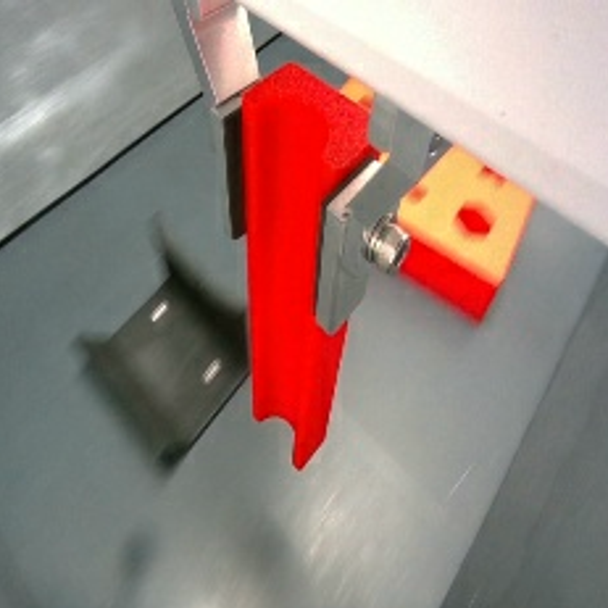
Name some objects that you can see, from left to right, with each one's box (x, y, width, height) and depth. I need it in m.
black metal bracket: [82, 237, 165, 229], 0.384 m
orange block with holes: [397, 147, 137, 174], 0.406 m

